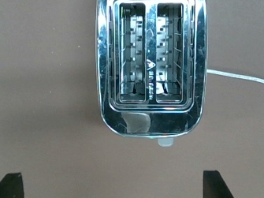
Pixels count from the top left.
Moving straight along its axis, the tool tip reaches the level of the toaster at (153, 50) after 27.0 cm.
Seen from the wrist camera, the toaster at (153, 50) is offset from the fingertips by 4.1 cm right.
